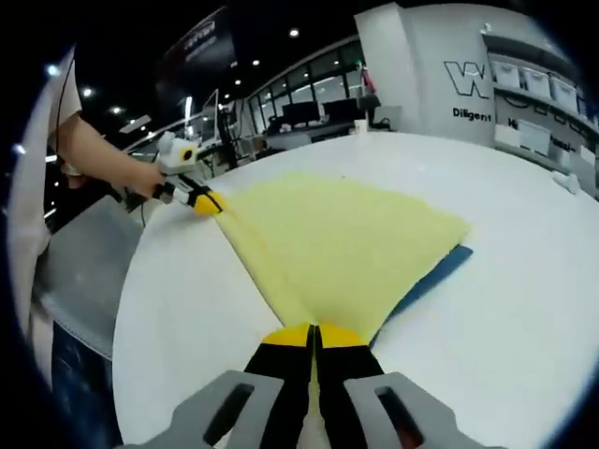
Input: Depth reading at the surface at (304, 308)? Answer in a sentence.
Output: The camera is 0.138 m from the surface at (304, 308).
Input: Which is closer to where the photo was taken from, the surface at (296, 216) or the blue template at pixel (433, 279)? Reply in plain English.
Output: The blue template at pixel (433, 279), by the look of it.
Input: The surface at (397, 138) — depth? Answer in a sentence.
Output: It's about 0.720 m away.
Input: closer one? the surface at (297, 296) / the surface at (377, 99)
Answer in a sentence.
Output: The surface at (297, 296) is in front.
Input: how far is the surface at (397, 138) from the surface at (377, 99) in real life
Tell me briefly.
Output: Around 1.989 m.
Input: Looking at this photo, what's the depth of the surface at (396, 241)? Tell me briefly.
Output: 0.173 m from the camera.
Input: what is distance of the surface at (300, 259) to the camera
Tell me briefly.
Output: 0.184 m or so.
